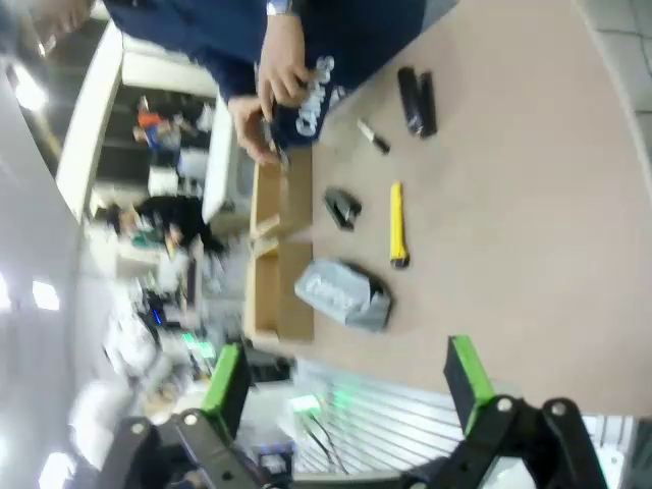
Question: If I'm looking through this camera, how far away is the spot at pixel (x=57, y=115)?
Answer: 179.4in

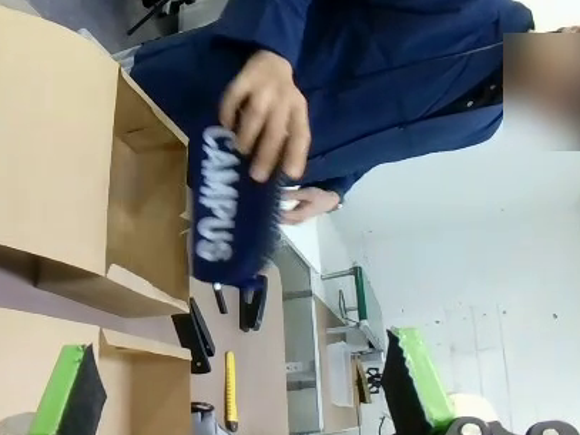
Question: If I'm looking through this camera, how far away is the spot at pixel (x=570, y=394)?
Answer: 123.9in

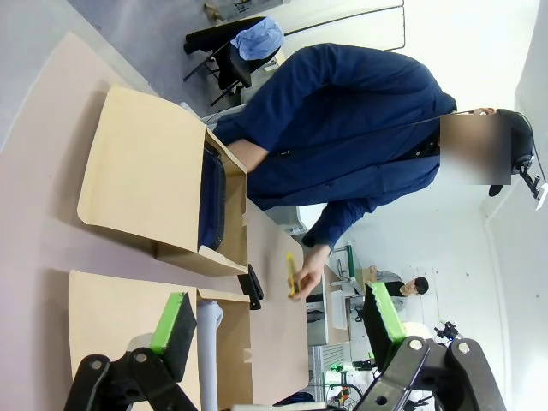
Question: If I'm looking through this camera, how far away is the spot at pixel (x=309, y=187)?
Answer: 34.8in

